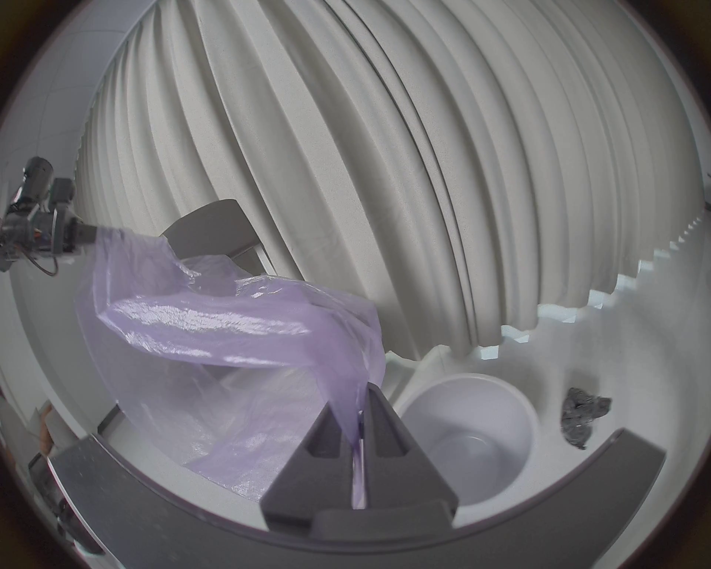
How far from the camera would you say the surface at (356, 282) is (mm)? Answer in JSON.
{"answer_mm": 623}
Distance between the surface at (356, 282) and the surface at (424, 340) please
(Unit: mm) Answer in JSON.
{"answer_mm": 312}
Range to the surface at (424, 340) (mm)? Answer in JSON.
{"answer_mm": 627}
camera to the surface at (400, 290) distance pls
(Unit: mm) Answer in JSON.
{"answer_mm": 540}
